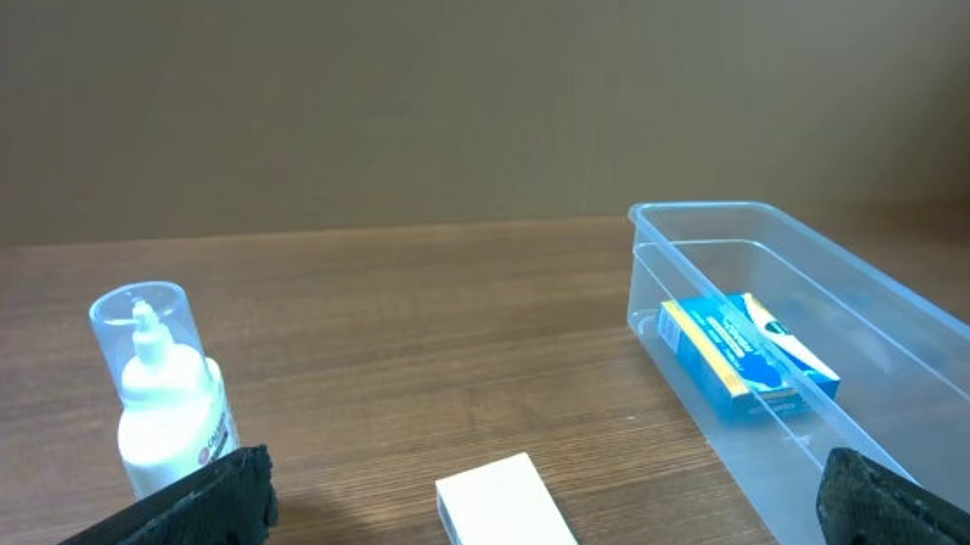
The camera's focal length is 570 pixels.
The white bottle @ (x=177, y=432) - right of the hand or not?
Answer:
no
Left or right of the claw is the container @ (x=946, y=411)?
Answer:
right
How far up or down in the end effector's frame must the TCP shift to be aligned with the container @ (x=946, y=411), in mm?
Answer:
down by 140 mm
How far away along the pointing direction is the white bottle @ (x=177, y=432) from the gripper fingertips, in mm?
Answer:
91 mm
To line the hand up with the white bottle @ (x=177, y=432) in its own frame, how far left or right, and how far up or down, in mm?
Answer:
left by 138 mm, down by 72 mm
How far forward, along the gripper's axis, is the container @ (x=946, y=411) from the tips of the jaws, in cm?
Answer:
18.7 cm
